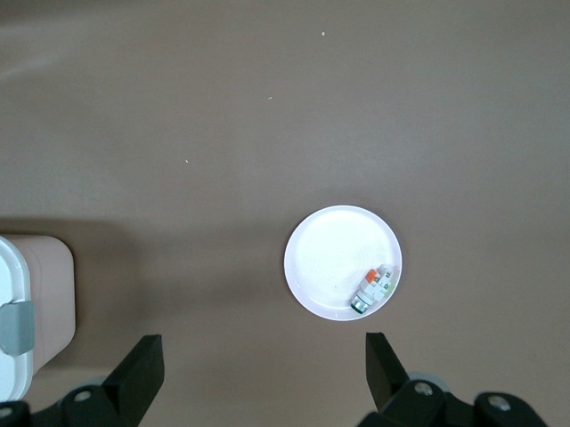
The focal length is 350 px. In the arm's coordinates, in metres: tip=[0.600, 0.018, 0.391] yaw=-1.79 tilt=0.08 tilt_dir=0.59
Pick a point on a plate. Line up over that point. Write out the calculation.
Plate: pixel (341, 242)
Going straight down, the gripper lands at: (292, 238)
Gap right in the image ≈ 0.079 m
Gap up in the image ≈ -0.009 m
Image right, in the arm's axes = (cos(yaw), sin(yaw)) = (cos(-1.79), sin(-1.79)) = (-0.217, -0.976)
Image up, in the arm's axes = (-sin(yaw), cos(yaw)) = (0.976, -0.217)
Move = gap right · image right + gap up · image up = 0.079 · (-0.217, -0.976) + (-0.009) · (0.976, -0.217) = (-0.026, -0.075) m
New position = tip + move = (0.600, 0.018) + (-0.026, -0.075) = (0.574, -0.057) m
Distance to move = √((-0.026)² + (-0.075)²) = 0.079 m
Lined up before moving (within 0.02 m)? 0.079 ≥ 0.02, so no
